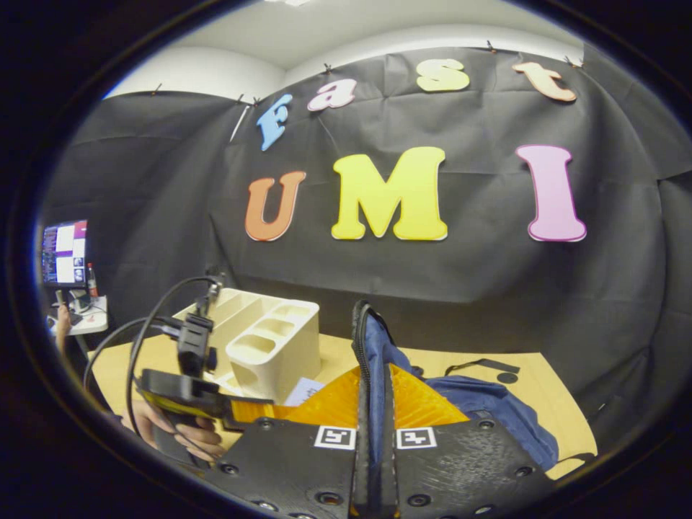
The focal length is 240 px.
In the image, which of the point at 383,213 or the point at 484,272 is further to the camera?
the point at 383,213

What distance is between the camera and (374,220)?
715 millimetres

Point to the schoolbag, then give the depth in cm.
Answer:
(378, 346), 13.1 cm

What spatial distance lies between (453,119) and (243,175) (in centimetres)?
96.2

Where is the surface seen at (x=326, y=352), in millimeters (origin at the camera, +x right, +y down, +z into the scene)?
(-63, 302, 635)

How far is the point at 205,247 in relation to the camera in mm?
1055

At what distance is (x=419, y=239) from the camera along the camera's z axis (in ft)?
2.10

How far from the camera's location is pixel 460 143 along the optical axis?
0.58 meters

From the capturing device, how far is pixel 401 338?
0.65 metres

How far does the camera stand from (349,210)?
761 mm

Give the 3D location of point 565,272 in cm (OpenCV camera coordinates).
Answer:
(57.1, 2.1, 42.4)

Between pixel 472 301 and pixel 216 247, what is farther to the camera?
pixel 216 247

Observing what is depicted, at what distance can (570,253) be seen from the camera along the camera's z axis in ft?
1.36

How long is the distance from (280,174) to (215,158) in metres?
0.51

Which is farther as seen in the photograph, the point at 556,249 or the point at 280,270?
the point at 280,270

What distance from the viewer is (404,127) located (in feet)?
2.24

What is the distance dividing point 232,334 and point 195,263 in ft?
2.51

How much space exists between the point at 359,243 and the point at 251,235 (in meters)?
0.52
